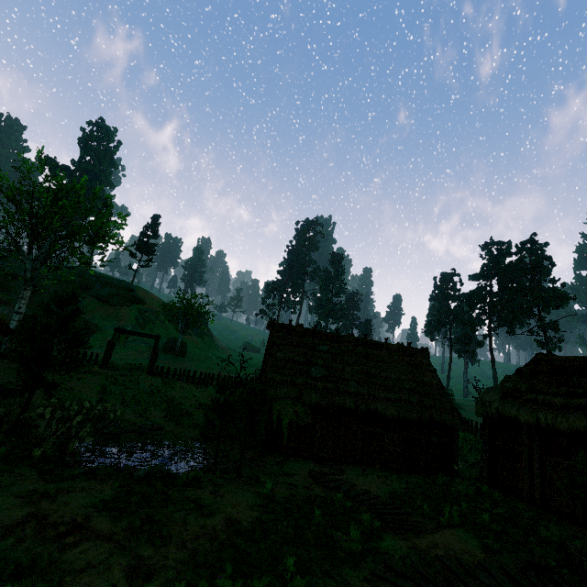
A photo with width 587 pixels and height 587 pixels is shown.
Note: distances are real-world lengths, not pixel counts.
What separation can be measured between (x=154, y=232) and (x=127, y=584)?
6771cm

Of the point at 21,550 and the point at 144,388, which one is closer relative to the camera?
the point at 21,550

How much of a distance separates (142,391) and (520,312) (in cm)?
6892

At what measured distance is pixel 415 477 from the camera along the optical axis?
14305 mm

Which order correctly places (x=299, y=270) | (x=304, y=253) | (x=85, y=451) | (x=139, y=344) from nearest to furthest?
(x=85, y=451)
(x=139, y=344)
(x=299, y=270)
(x=304, y=253)

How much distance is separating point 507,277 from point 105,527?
7130 centimetres

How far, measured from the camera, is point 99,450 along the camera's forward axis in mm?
13812

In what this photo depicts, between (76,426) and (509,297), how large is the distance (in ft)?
230

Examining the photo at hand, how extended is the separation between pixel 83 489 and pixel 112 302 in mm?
51064

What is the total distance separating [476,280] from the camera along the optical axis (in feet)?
215

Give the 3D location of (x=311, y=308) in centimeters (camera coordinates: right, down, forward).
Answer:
(471, 398, 7725)

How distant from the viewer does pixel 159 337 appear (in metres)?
28.0

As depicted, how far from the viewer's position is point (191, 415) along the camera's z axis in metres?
21.4

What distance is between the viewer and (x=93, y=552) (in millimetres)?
5332

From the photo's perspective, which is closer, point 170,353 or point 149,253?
point 170,353

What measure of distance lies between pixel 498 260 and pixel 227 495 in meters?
69.6

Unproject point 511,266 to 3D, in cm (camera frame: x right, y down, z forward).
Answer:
(4511, -560, 6078)

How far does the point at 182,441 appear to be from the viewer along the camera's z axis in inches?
661

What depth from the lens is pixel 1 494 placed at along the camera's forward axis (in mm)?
6867

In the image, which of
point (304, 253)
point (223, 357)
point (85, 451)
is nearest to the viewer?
point (85, 451)

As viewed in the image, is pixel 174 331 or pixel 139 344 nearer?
pixel 139 344

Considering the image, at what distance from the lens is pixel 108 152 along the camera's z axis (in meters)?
76.1

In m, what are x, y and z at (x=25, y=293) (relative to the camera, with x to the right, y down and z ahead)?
(-20.82, -0.04, 22.78)
